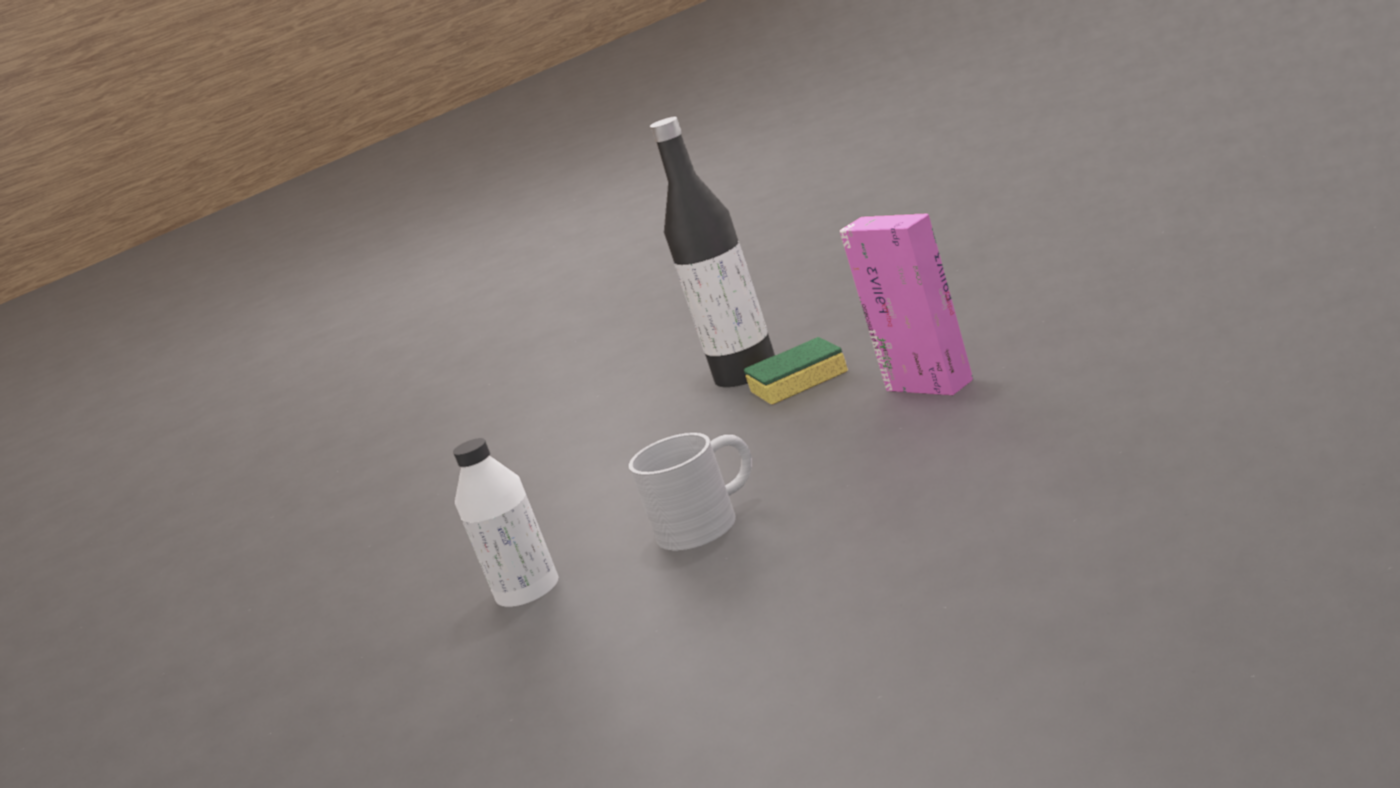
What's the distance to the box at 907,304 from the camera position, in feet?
4.6 ft
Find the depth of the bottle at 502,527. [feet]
4.2 ft
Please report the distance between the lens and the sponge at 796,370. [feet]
5.1 ft
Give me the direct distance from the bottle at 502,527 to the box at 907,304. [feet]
1.5 ft
